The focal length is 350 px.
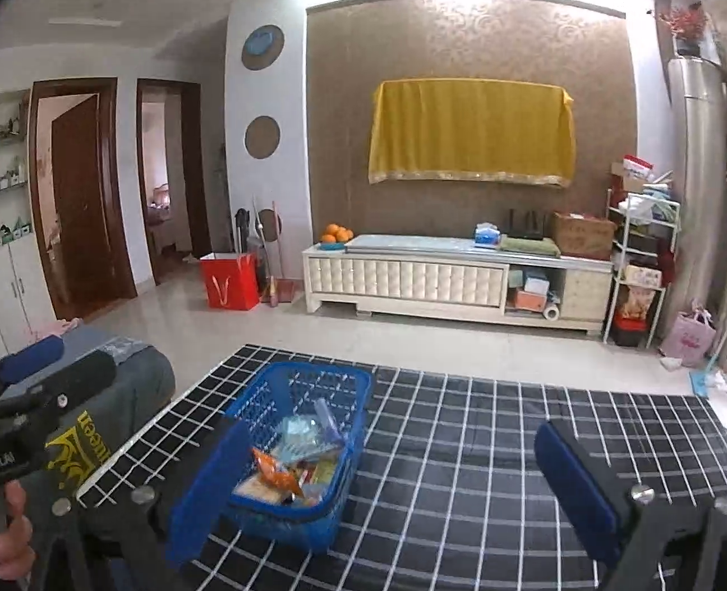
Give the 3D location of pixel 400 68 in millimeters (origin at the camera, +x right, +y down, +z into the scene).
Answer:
(192, -1374, 1733)

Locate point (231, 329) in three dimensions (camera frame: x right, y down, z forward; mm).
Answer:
(-784, 188, 1931)

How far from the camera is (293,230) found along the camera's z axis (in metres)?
2.309

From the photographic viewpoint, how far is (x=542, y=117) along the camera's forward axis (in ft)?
4.970

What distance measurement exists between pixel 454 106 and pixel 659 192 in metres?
1.195

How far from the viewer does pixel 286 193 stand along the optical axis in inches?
87.54

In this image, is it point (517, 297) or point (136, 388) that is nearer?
point (136, 388)

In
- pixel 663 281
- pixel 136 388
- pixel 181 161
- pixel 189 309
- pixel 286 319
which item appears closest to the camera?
pixel 136 388

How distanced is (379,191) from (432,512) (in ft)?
6.283

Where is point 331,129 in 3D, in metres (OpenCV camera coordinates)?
(-0.220, -1.057, 2.010)

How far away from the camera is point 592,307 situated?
152.8 cm

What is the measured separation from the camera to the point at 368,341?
5.595 feet

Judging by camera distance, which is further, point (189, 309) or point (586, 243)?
point (189, 309)

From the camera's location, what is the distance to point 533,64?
1469 mm

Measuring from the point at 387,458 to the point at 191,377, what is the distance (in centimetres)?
133.7

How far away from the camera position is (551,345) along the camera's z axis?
153.1 cm

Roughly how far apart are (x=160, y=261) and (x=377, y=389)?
410.9 cm

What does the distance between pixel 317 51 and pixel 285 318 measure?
5.788 feet

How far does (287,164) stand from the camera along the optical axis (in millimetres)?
2152

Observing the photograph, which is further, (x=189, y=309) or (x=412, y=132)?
(x=189, y=309)

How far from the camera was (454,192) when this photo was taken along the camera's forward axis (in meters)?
1.900

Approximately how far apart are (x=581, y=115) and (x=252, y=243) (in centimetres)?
225.4

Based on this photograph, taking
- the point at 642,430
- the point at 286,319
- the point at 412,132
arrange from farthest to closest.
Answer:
the point at 286,319, the point at 412,132, the point at 642,430
